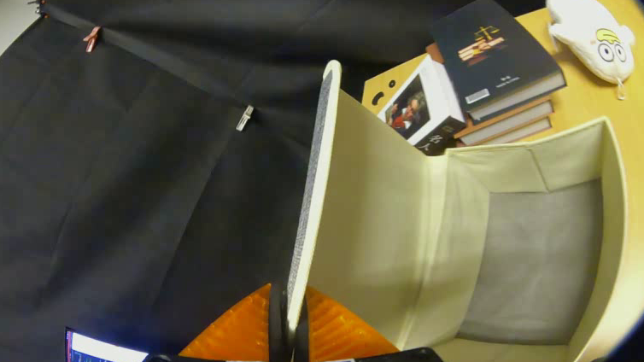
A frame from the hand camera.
Checking: how far is the white box near (383, 224) from the surface at (497, 51)?

About 14.6 inches.

Checking: how far is the surface at (177, 108) from the surface at (250, 285)?

About 29.0 inches.

Checking: how far is the surface at (266, 189) from the surface at (474, 125)?

About 29.4 inches.

Checking: how far is the surface at (163, 309) from the surface at (471, 44)?

About 42.3 inches.

